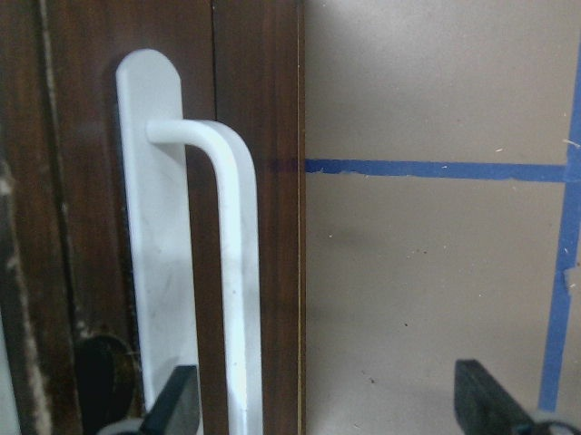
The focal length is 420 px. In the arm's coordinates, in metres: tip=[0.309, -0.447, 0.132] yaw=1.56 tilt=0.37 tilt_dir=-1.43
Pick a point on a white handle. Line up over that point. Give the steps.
White handle: pixel (156, 133)
Going straight down, the gripper lands at: (382, 274)
Offset right in the image ≈ -0.044 m
Offset up in the image ≈ 0.090 m
Image right, in the arm's axes = (cos(yaw), sin(yaw)) = (cos(1.56), sin(1.56)) = (0.011, 1.000)
Image up, in the arm's axes = (-sin(yaw), cos(yaw)) = (-1.000, 0.011)
Move = offset right * image right + offset up * image up = -0.044 * (0.011, 1.000) + 0.090 * (-1.000, 0.011) = (-0.090, -0.043) m
New position = tip + move = (0.309, -0.447) + (-0.090, -0.043) = (0.219, -0.490) m
Length of the move = sqrt((-0.090)^2 + (-0.043)^2) = 0.100 m
Lined up before the move (within 0.02 m)? 0.100 >= 0.02, so no
